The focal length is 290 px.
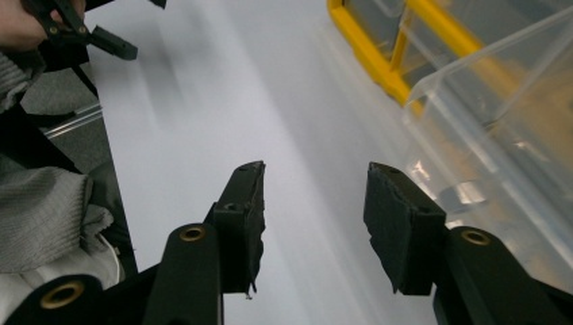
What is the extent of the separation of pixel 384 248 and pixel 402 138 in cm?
24.7

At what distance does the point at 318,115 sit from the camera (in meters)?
0.337

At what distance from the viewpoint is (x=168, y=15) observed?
1.480 feet

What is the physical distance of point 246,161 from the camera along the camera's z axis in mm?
324

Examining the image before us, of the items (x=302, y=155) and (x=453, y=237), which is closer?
(x=453, y=237)

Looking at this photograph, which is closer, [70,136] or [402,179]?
[402,179]

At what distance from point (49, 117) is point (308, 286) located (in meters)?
1.439

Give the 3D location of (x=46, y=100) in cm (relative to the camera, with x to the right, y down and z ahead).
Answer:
(-106.9, -27.4, 130.0)

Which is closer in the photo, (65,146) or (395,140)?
(395,140)

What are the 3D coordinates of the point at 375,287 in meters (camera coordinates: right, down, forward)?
(0.077, 0.109, 0.255)

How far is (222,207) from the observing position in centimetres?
7.3

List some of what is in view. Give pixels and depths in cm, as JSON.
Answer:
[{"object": "grey sleeve", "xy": [46, 209], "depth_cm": 39.1}]

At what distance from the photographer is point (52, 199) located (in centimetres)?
40.5

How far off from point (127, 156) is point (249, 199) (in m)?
0.325

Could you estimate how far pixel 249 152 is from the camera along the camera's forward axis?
329 mm

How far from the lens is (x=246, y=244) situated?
0.073m

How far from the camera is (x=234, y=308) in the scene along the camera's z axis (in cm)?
26.3

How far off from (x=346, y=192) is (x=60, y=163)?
54.5 centimetres
